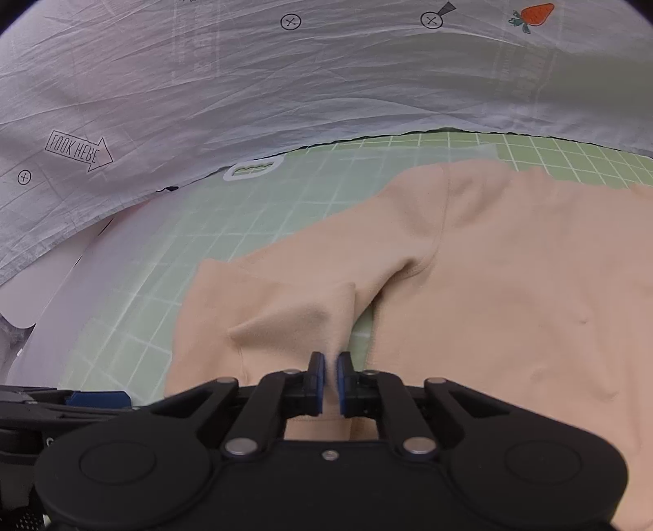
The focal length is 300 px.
- depth gap the spot at [589, 245] vs the spot at [512, 355]: 2.6 centimetres
- depth to the spot at [136, 273]: 31.2 centimetres
- farther from camera (the spot at [516, 230] vs the spot at [278, 505]): the spot at [516, 230]
- distance between the spot at [589, 245] and the spot at [467, 238]: 10.8 centimetres
